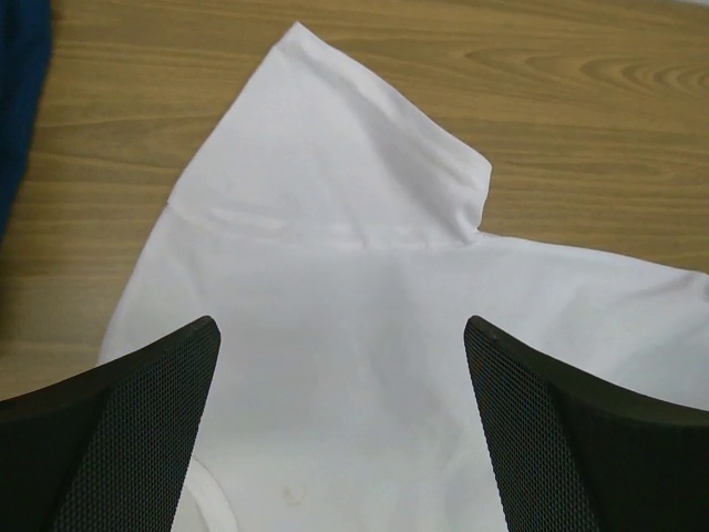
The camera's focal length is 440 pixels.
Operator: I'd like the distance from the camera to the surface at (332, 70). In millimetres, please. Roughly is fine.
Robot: 273
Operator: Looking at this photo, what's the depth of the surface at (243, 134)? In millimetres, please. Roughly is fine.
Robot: 259
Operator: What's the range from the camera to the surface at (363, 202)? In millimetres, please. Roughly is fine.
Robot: 272
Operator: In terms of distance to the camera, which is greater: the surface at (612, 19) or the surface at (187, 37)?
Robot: surface at (612, 19)
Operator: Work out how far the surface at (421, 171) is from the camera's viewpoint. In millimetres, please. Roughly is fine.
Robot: 281
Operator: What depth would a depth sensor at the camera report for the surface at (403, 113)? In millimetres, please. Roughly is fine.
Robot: 281
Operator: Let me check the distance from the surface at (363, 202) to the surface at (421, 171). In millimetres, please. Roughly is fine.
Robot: 44
